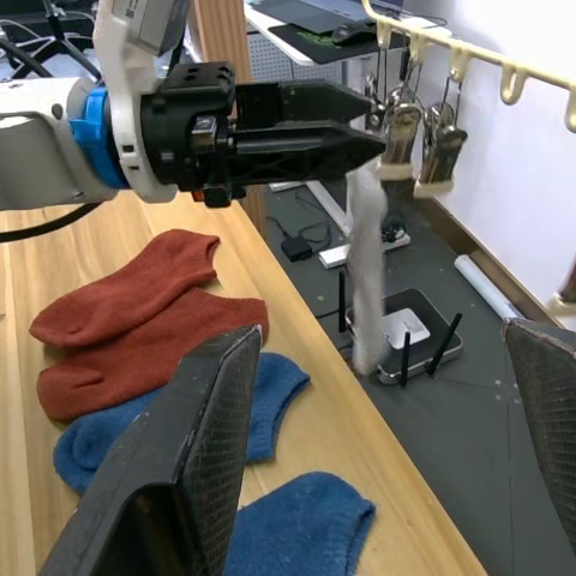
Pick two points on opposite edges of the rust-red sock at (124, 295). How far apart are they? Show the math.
True span: about 18.6 cm
Edge pixels: (49, 344), (216, 238)
Span in the image = sqrt((216 - 49)^2 + (344 - 238)^2) = 198 px
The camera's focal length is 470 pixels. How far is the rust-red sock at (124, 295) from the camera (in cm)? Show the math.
Distance = focal length * true span / span in the image = 470 * 18.6 / 198 = 44.2 cm
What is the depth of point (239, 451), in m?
0.087
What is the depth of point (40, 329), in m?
0.398
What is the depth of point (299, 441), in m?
0.351
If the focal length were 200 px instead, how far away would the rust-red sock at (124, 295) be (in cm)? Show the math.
Distance = focal length * true span / span in the image = 200 * 18.6 / 198 = 18.8 cm
